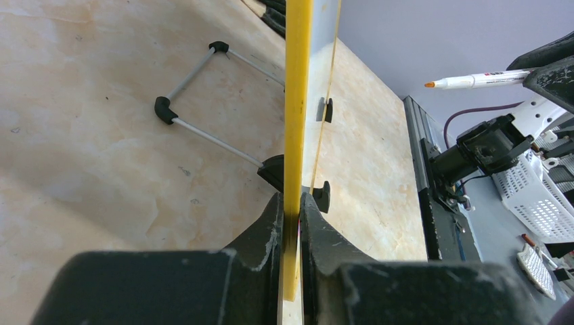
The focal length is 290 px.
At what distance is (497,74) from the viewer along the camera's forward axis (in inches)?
7.87

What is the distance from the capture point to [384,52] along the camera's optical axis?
2.538ft

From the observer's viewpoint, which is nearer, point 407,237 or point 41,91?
point 41,91

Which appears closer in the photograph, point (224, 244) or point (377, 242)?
point (224, 244)

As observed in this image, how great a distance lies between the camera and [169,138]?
0.23 metres

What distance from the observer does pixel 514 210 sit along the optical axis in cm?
81.1

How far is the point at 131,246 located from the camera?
0.17 metres

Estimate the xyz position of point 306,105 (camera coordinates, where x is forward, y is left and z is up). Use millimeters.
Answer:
(88, -4, 17)

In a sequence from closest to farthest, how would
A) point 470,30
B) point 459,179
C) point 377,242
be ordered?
point 377,242 → point 459,179 → point 470,30

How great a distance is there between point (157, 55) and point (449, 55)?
0.74 meters

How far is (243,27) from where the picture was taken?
1.361 feet

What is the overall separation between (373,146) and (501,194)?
1.930 ft

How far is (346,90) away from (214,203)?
1.298 ft

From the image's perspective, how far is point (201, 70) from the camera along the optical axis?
30.3cm

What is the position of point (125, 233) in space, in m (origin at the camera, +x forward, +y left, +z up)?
(0.173, 0.099, -0.042)

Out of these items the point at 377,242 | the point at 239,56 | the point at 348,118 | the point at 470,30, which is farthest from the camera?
the point at 470,30

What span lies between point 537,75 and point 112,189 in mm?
291

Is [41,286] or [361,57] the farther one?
[361,57]

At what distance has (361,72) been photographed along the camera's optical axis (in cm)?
67.6

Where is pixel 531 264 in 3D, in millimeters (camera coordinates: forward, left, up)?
(602, -498, -212)

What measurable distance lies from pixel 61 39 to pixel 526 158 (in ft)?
3.39

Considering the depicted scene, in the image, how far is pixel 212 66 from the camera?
1.048ft

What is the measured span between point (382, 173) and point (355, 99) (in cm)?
17.5
